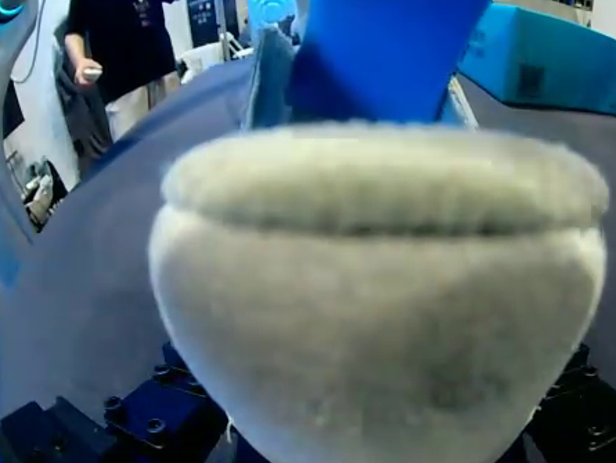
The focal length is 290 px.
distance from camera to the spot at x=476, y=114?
28cm
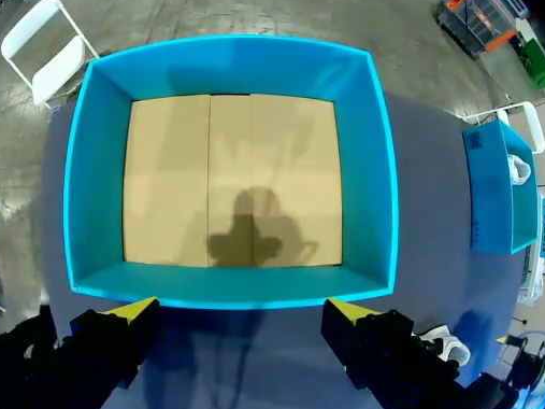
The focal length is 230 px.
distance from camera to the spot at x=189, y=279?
26cm
